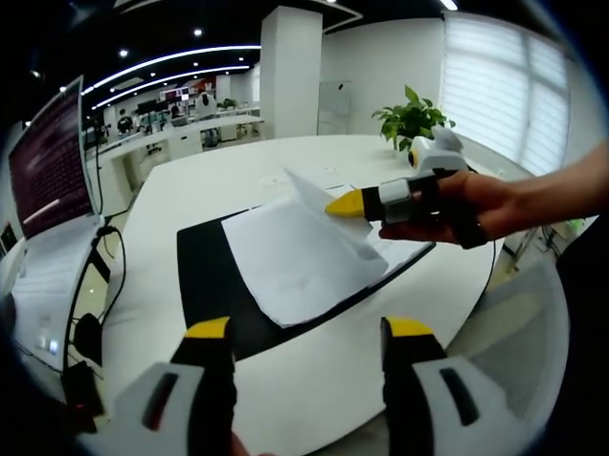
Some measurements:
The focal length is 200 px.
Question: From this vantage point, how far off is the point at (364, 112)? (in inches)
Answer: 105.7 in

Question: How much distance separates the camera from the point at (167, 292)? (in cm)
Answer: 27.1 cm

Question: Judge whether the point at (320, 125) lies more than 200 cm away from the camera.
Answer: yes

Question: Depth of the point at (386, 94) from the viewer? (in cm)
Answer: 223.3 cm

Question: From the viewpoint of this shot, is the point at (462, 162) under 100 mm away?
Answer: no

